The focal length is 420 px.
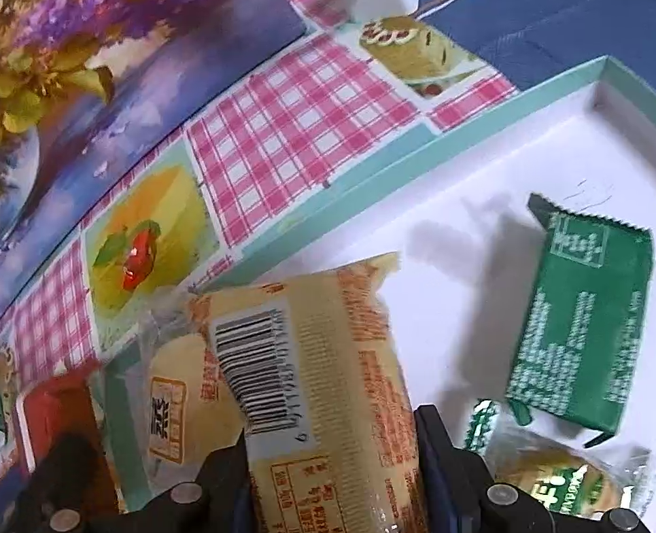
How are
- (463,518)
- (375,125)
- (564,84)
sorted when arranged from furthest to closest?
(375,125) → (564,84) → (463,518)

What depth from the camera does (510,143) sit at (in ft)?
0.553

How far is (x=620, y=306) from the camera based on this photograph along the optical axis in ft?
0.361

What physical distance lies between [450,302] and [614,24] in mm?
205

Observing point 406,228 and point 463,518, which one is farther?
point 406,228

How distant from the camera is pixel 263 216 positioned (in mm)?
220

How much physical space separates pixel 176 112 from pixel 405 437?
279 mm

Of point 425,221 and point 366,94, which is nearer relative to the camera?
point 425,221

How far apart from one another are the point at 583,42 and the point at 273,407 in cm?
24.2

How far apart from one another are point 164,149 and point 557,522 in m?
0.316

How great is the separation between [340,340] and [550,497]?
8.5 centimetres

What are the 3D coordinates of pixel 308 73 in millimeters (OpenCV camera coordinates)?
(-13, -127, 252)

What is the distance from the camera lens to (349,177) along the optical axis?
205 millimetres

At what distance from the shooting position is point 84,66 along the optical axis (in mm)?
233

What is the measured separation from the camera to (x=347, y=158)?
0.210m

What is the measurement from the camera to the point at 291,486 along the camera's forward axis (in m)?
0.081

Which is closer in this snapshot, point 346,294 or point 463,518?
point 463,518

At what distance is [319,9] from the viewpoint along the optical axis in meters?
0.280

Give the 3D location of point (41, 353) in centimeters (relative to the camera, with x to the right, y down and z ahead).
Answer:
(-23.6, 6.6, 27.7)

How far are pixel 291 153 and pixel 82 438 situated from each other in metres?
0.178

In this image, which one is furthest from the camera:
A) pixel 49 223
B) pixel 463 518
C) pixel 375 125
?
pixel 49 223

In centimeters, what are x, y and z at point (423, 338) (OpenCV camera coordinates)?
(3.8, 2.8, 16.1)

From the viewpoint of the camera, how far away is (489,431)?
125mm
